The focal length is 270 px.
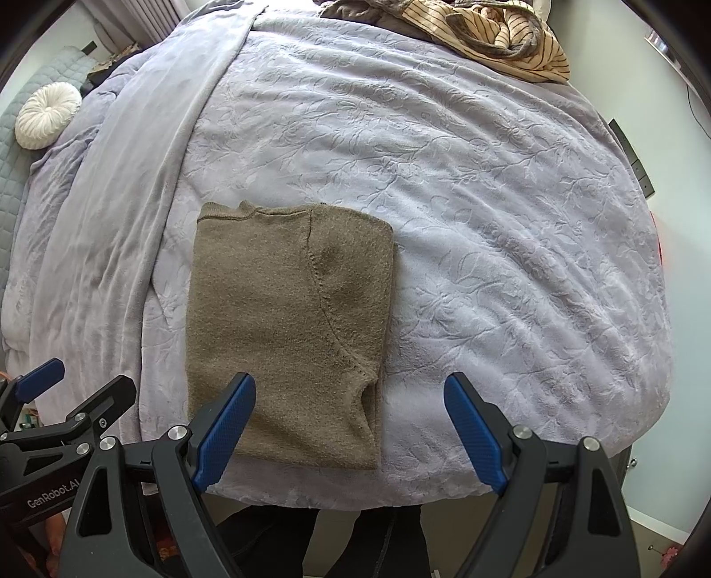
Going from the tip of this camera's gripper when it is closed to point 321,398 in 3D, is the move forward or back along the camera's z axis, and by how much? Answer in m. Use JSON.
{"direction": "forward", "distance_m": 0.107}

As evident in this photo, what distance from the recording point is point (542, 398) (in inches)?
9.01

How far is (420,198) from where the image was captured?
32.0 centimetres

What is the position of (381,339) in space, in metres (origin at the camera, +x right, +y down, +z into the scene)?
(0.030, 0.033, 0.250)

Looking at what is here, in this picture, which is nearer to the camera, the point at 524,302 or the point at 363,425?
the point at 363,425

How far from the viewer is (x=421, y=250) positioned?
0.295 metres

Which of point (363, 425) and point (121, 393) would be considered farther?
point (363, 425)

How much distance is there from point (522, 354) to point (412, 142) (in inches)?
12.14

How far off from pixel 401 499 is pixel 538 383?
194 millimetres

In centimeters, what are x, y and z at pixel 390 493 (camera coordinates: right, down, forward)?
(4.4, 19.9, 23.4)

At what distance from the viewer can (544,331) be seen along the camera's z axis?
9.89 inches

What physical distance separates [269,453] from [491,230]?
349 mm

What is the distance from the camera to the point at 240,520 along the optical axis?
12.06 inches

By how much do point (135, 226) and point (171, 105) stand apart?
12.98 inches

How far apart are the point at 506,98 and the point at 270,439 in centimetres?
59.4

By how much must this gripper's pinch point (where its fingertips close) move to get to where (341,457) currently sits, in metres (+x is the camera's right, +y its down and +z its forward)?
(-0.007, 0.095, 0.079)

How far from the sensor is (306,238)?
27.3 centimetres

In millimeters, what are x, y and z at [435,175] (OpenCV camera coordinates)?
(115, -169, 322)

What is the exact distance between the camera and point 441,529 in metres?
0.766

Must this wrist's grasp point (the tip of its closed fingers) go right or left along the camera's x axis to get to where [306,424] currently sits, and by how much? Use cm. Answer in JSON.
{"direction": "left", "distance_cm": 3.9}

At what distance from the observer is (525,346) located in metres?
0.248

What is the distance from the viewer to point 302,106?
0.354 metres

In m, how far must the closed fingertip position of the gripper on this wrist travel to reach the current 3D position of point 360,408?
0.110

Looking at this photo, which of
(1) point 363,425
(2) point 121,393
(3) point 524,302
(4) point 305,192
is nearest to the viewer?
(2) point 121,393

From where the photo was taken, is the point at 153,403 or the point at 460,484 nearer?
the point at 460,484

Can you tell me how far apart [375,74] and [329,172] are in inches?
9.15

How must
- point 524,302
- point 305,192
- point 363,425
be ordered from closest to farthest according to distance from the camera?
point 363,425, point 524,302, point 305,192
